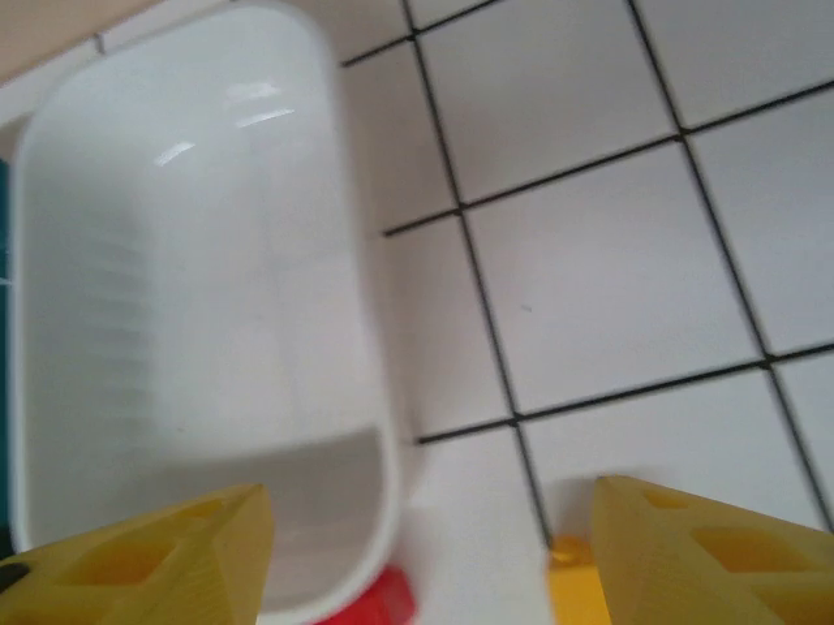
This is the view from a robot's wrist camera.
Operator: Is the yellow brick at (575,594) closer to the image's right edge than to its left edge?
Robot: Yes.
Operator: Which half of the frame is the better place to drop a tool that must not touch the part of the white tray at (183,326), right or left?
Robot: Right.
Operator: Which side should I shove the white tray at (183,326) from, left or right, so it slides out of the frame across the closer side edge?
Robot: Right.
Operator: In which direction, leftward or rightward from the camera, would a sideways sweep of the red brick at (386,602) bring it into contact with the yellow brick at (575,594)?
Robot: Rightward.
